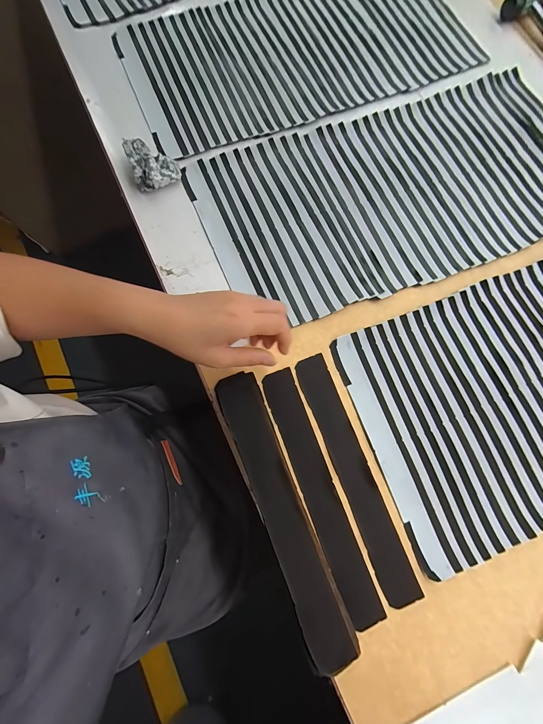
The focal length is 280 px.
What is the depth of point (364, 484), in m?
0.298
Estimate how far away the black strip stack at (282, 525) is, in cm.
28.0
